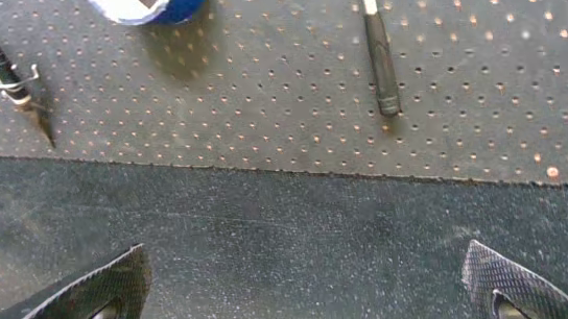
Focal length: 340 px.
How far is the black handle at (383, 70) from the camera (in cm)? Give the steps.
Real size ~ 8.5 cm
Opposite edges: (374, 14), (391, 116)
Size in pixels = sqrt((391 - 374)**2 + (116 - 14)**2) = 103 px
Distance from the camera = focal length * real size / size in pixels = 340 * 8.5 / 103 = 28.1 cm
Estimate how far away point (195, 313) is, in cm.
23.5
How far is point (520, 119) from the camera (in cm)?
27.8
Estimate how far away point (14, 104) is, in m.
0.397
